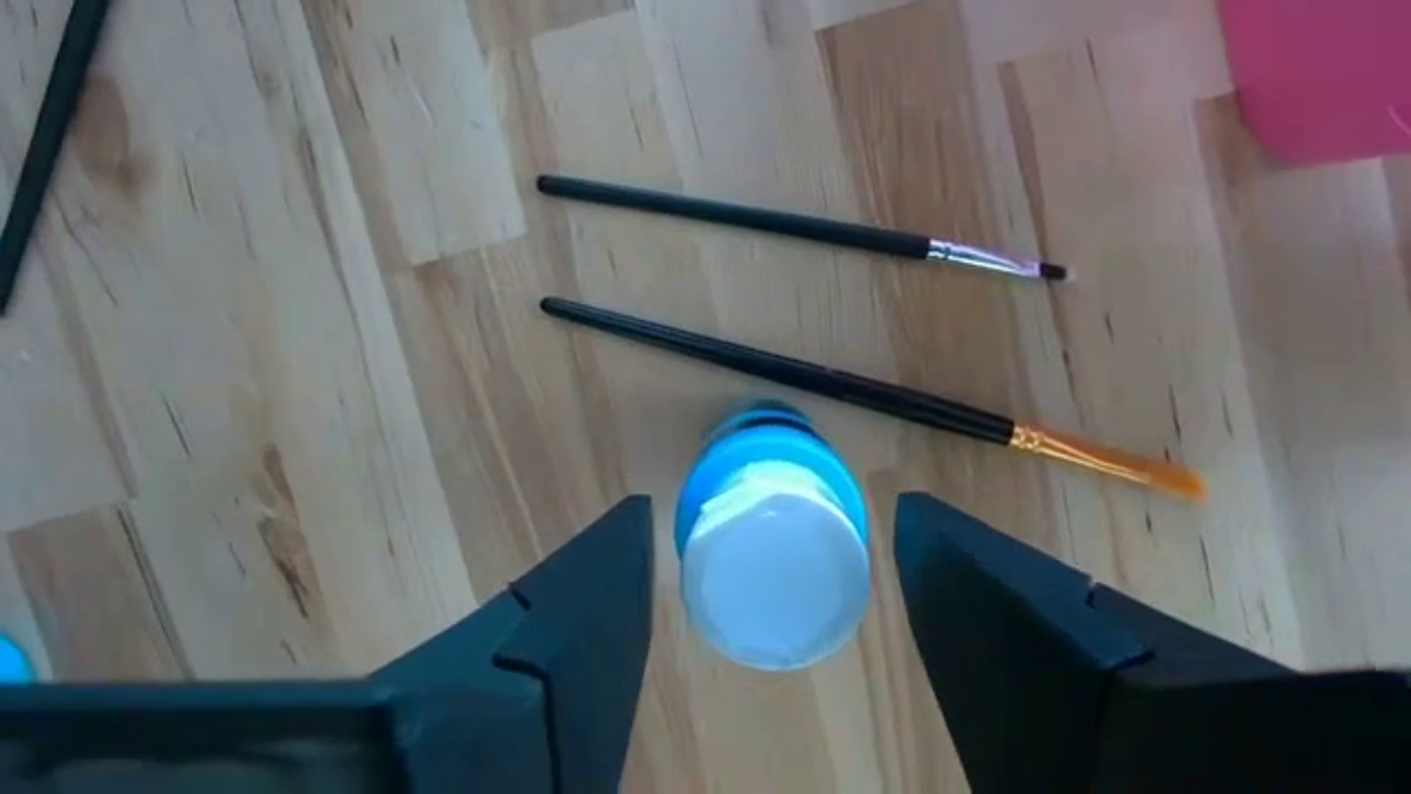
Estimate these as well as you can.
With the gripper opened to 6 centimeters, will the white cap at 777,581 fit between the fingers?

yes

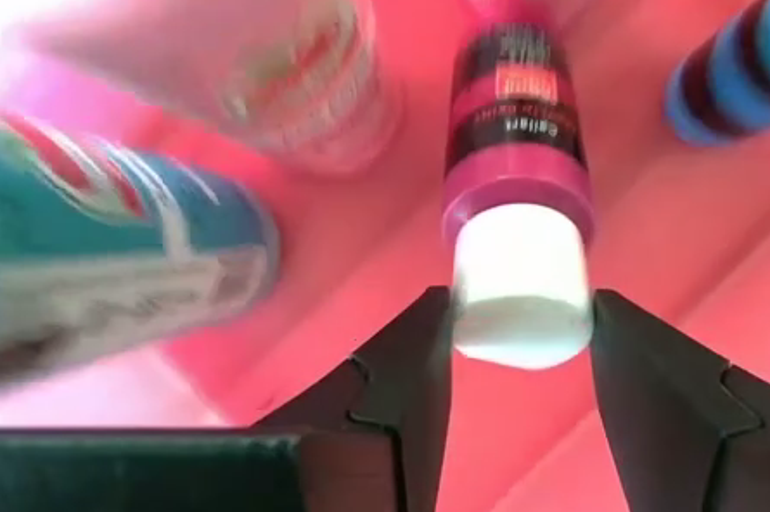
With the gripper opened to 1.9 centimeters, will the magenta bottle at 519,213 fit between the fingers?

no

